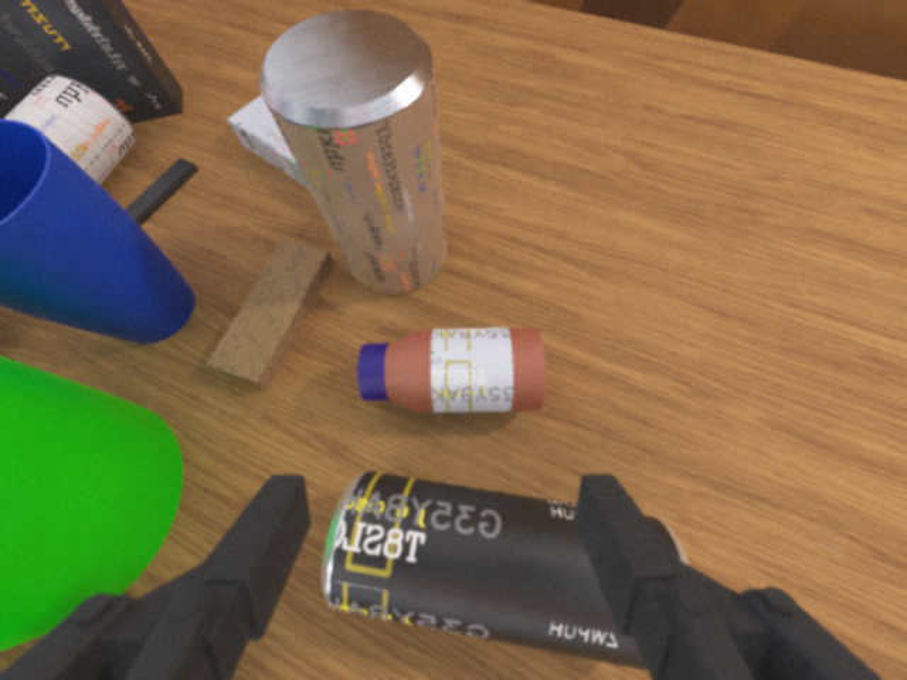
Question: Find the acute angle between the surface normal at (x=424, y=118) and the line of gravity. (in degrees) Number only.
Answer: 90

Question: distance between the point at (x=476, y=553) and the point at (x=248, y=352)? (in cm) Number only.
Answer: 16.1

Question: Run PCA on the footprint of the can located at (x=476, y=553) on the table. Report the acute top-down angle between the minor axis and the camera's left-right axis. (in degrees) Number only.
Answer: 77

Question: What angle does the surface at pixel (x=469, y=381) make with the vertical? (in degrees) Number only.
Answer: 56

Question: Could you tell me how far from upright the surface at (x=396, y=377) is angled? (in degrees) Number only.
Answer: 53

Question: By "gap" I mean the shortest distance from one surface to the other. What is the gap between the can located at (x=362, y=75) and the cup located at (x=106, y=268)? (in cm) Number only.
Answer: 8.8

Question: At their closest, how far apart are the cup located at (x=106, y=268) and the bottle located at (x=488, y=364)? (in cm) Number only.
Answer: 11.7

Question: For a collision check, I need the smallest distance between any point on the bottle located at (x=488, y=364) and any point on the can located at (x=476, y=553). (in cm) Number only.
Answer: 3.1

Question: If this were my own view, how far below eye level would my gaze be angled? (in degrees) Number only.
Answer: 67

